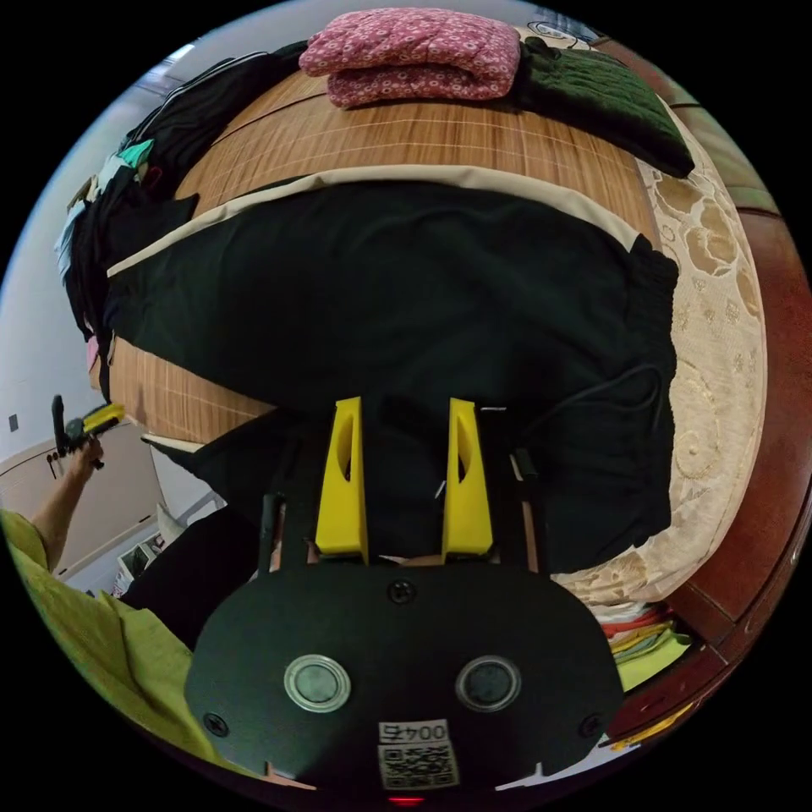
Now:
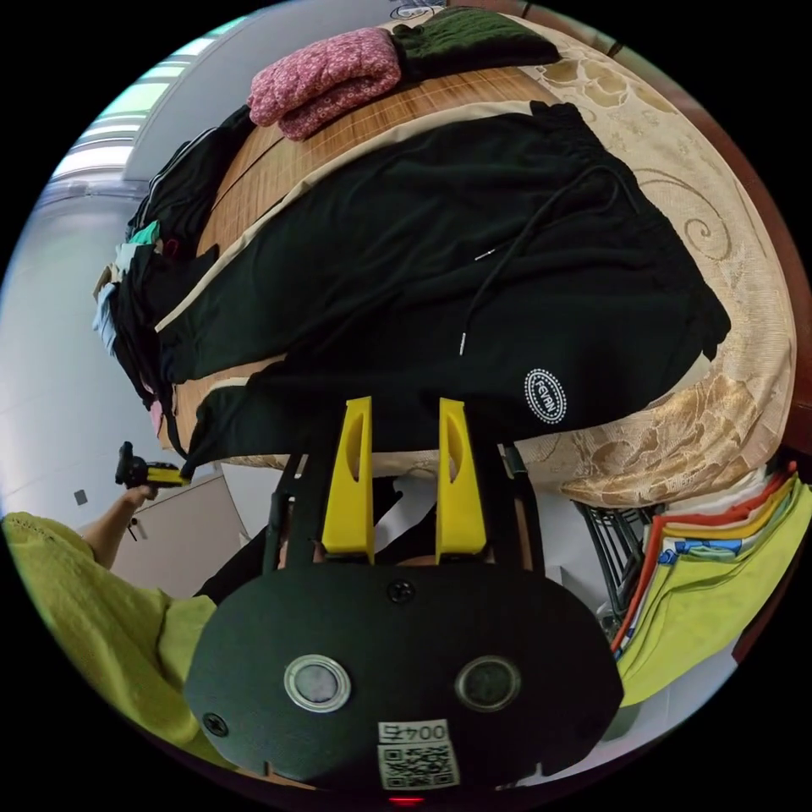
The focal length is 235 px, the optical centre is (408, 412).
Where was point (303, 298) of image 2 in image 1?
[272, 341]
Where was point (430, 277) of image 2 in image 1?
[428, 411]
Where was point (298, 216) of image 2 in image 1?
[296, 217]
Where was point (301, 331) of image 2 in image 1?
[263, 382]
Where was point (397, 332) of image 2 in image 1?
[372, 446]
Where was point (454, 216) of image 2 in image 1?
[484, 342]
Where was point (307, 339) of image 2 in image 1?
[268, 397]
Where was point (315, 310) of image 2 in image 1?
[284, 369]
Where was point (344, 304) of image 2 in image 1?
[321, 387]
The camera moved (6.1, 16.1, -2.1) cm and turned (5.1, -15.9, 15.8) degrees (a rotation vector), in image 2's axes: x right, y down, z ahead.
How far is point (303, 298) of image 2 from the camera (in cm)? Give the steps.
Match in image 1: (272, 341)
Lens distortion: too large to triangulate
Depth: about 33.9 cm
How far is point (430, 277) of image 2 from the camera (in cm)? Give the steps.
Match in image 1: (428, 411)
Lens distortion: too large to triangulate
Depth: about 24.8 cm
